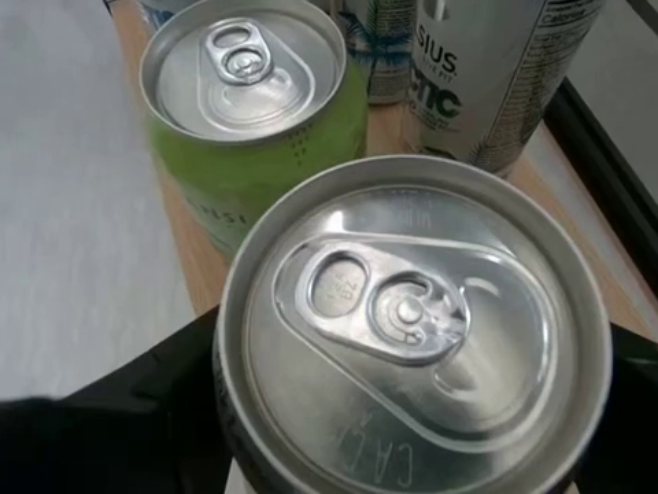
Could you estimate how far the spot at pixel (313, 279) is from the camera? [centimeters] Just the number.
6.8

Which has the lower depth value, the spot at pixel (331, 74) or the spot at pixel (8, 125)?
spot at pixel (331, 74)

How far does the spot at pixel (629, 198) lie from the point of view of this shot? [centimeters] Just the number.
26.9

Seen from the camera, which is farther off, the spot at pixel (15, 339) or the spot at pixel (313, 240)?
spot at pixel (15, 339)

